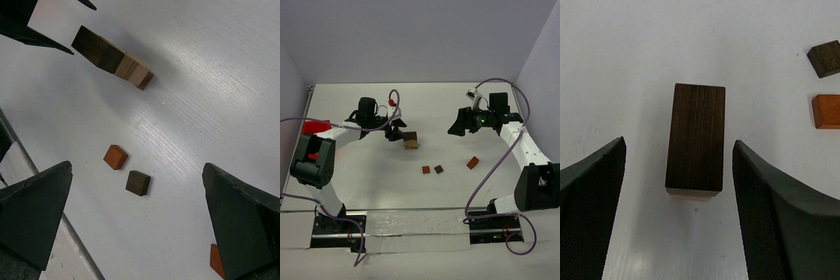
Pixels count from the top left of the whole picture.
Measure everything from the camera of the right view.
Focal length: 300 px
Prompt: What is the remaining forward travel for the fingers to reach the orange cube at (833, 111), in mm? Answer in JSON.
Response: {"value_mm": 89}

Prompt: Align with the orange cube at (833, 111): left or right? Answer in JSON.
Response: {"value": "right"}

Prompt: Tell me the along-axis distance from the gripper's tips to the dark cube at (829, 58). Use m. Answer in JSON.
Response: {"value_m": 0.142}

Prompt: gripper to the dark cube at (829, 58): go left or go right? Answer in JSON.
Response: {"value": "right"}

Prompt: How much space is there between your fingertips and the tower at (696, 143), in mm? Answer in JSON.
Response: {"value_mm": 13}

